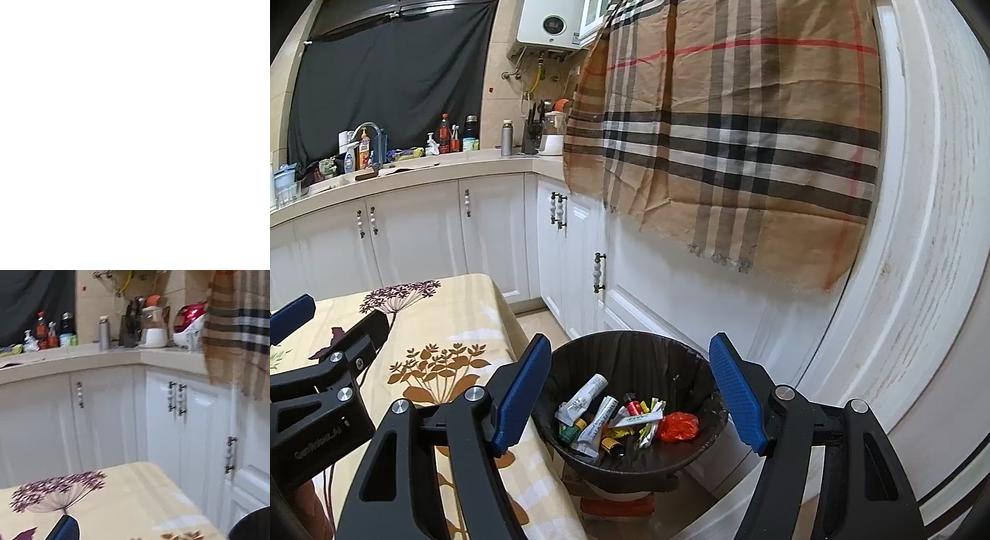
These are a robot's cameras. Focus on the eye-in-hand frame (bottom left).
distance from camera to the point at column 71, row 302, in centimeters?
roughly 157.8 centimeters
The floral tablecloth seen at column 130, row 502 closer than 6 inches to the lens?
no
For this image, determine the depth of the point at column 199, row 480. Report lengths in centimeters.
roughly 90.7 centimeters
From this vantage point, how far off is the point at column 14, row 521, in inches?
roughly 12.6 inches
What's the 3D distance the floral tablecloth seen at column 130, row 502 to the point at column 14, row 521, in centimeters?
roughly 18.0 centimeters
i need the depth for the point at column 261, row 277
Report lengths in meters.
roughly 0.469 meters
